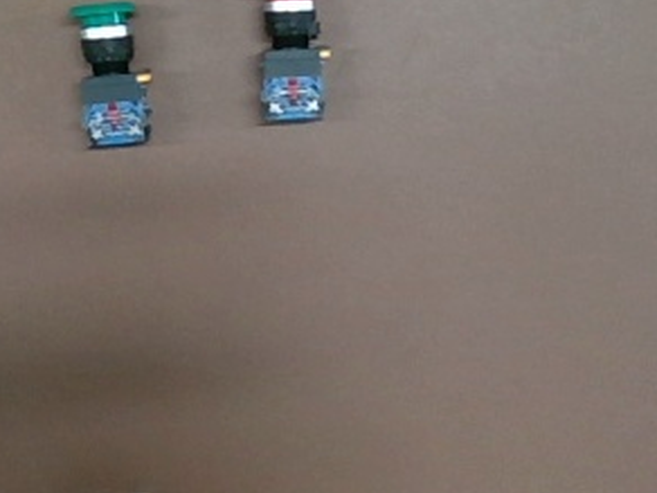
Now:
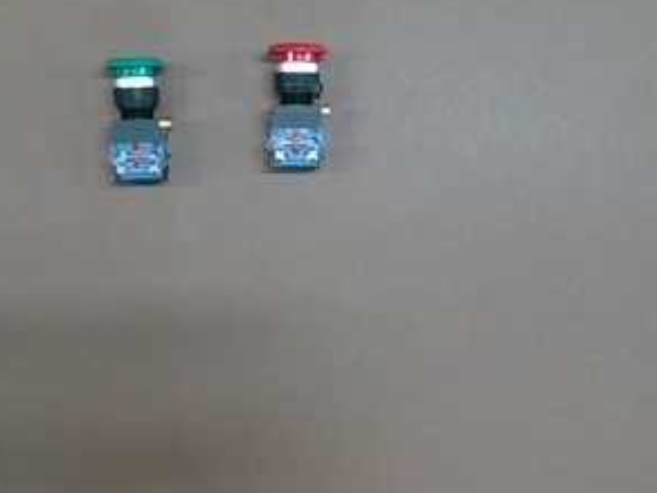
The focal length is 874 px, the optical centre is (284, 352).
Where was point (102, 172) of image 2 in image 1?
[75, 136]
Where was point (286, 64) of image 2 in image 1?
[278, 2]
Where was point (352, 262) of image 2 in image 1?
[359, 221]
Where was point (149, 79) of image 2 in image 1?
[122, 28]
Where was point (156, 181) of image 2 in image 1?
[137, 143]
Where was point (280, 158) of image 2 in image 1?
[276, 111]
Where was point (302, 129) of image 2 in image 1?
[300, 77]
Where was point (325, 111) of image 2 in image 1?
[323, 54]
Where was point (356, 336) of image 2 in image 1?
[367, 301]
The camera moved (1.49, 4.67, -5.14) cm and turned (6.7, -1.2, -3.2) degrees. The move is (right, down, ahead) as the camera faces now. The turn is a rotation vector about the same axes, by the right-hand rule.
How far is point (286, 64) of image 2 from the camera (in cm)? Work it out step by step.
Same point in image 1: (278, 2)
Lens distortion: small
With the camera's turn undone = (278, 2) rotated by (-6.7, 1.2, 3.2) degrees = (312, 116)
Parallax in y = 116 - 64 = 52 px
Pixels from centre = 116 - 352 = -236 px
Depth = (focal length * move down - pixels from centre * move ahead) / parallax = (874 * 4.67 - (-236) * (-5.14)) / 52 = (4081.58 - 1213.04) / 52 = 2868.54 / 52 = 55.2 cm
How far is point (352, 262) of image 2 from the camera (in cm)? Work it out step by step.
Same point in image 1: (359, 221)
Lens distortion: small
With the camera's turn undone = (359, 221) rotated by (-6.7, 1.2, 3.2) degrees = (381, 329)
Parallax in y = 329 - 262 = 67 px
Pixels from centre = 329 - 352 = -23 px
Depth = (focal length * move down - pixels from centre * move ahead) / parallax = (874 * 4.67 - (-23) * (-5.14)) / 67 = (4081.58 - 118.22) / 67 = 3963.36 / 67 = 59.2 cm
